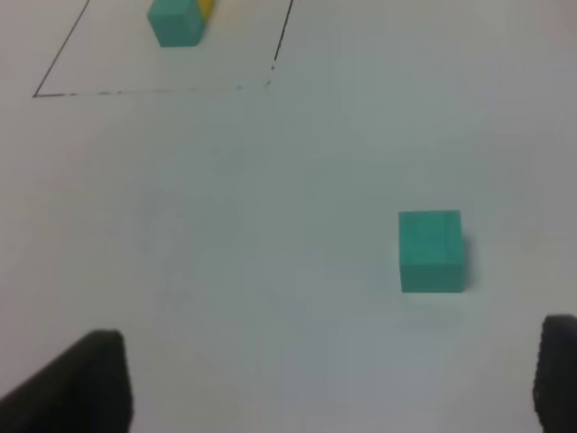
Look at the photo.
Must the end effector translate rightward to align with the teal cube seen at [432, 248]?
Yes.

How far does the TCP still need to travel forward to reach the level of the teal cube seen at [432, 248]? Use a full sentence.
Ignoring sideways offset, the teal cube seen at [432, 248] is ahead of the fingertips along the tool axis by 23 cm.

